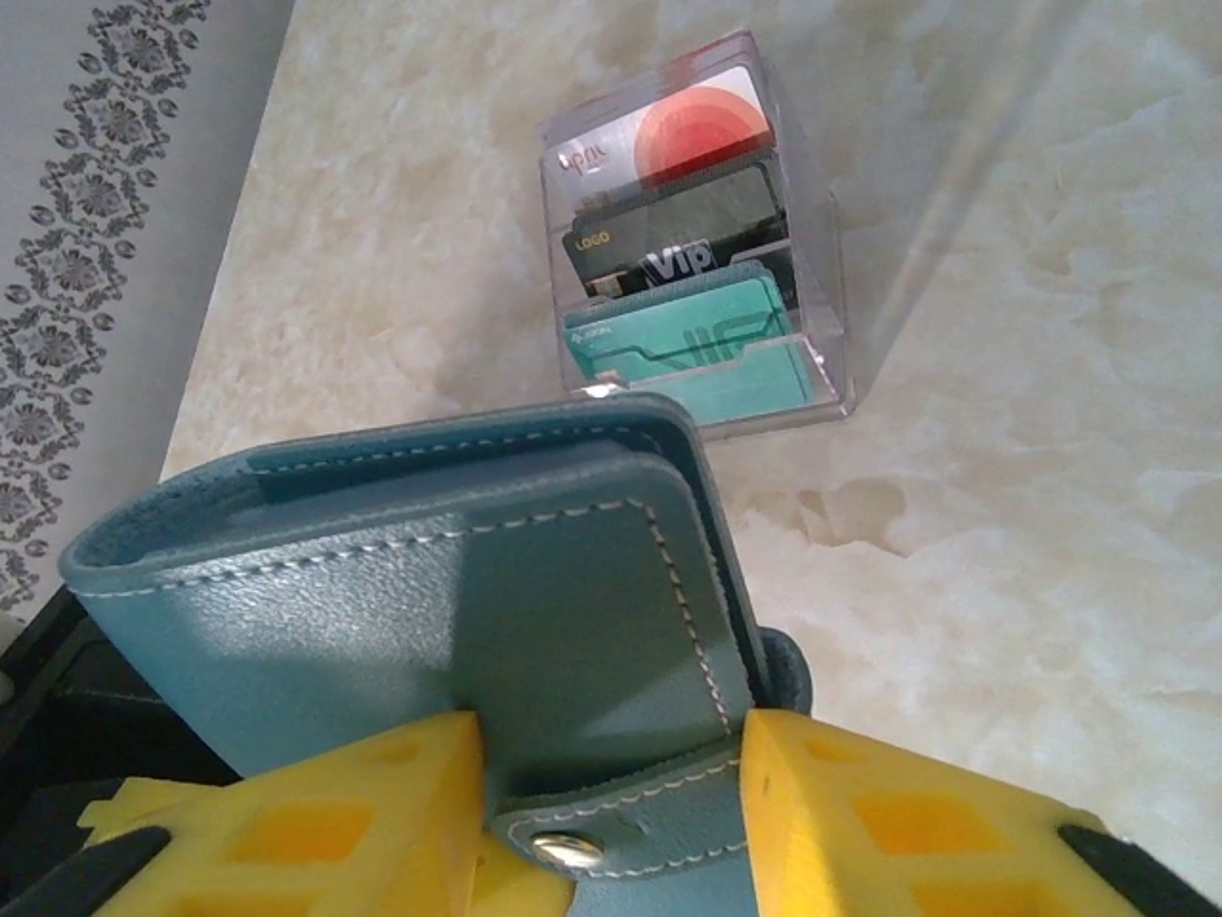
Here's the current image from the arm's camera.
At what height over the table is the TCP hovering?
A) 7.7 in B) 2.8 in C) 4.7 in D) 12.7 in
A
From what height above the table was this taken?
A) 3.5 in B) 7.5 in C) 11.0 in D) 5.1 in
C
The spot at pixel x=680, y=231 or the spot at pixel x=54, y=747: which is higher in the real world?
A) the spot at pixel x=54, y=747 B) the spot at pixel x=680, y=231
A
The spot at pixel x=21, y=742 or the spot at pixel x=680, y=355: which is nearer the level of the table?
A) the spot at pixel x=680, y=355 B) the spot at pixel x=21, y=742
A
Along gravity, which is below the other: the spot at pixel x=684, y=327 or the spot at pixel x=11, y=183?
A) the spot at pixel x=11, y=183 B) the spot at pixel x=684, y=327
B
